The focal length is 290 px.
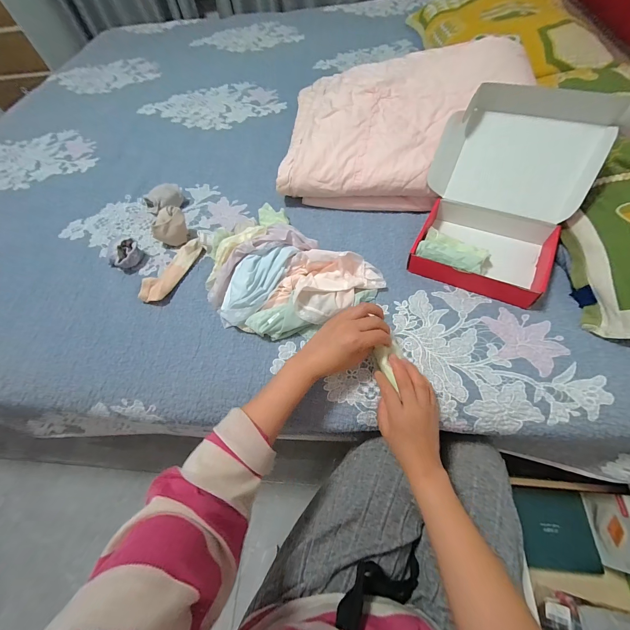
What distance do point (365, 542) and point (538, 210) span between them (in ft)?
1.941

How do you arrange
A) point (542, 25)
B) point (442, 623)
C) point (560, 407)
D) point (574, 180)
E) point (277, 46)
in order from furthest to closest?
point (277, 46) → point (542, 25) → point (574, 180) → point (560, 407) → point (442, 623)

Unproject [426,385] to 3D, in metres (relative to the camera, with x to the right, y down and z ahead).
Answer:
(0.150, 0.094, 0.386)

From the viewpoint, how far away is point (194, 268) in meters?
0.555

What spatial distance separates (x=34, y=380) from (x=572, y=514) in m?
1.052

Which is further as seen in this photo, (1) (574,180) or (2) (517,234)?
(2) (517,234)

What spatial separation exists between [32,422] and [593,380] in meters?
0.895

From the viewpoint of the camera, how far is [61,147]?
0.663 m

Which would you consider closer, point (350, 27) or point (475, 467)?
point (475, 467)

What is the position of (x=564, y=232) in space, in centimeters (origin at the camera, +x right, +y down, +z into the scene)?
(41.2, -13.5, 47.6)

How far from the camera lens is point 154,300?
50.4 centimetres

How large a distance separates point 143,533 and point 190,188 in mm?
637

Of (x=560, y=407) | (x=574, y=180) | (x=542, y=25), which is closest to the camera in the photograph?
(x=560, y=407)

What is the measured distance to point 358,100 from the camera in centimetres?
59.4

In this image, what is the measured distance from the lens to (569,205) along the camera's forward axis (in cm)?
46.5

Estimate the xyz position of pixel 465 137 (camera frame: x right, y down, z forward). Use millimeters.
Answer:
(262, -309, 503)

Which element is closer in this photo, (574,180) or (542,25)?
(574,180)

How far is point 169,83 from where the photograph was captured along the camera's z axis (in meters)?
0.814

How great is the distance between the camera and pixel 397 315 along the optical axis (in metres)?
0.484

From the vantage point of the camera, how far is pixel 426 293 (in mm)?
503

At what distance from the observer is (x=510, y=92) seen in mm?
456

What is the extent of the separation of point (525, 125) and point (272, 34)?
0.927 m

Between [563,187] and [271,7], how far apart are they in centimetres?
142.4
